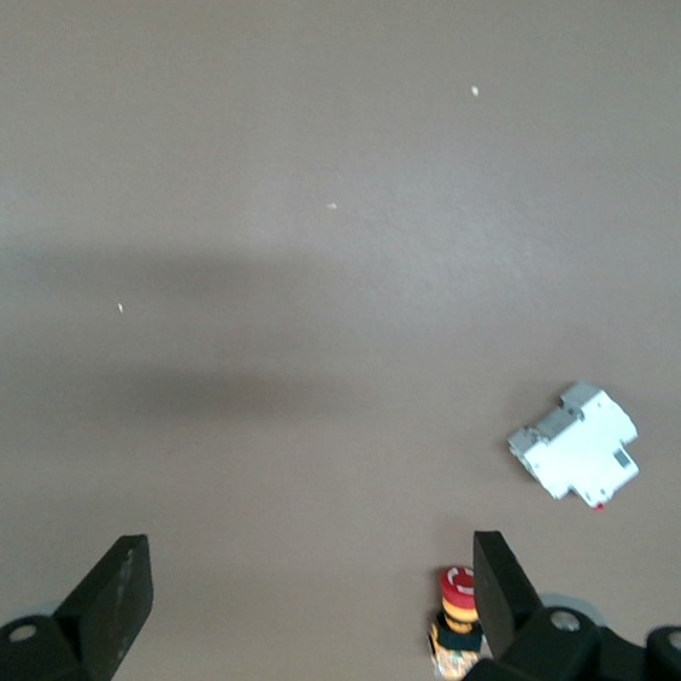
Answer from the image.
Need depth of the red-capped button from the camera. Roughly 0.41 m.
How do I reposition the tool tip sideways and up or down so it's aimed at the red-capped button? Jog 0.10 m to the right and 0.17 m down.
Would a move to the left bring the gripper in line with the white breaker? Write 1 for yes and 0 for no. 0
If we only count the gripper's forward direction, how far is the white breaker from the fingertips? Close to 0.22 m.
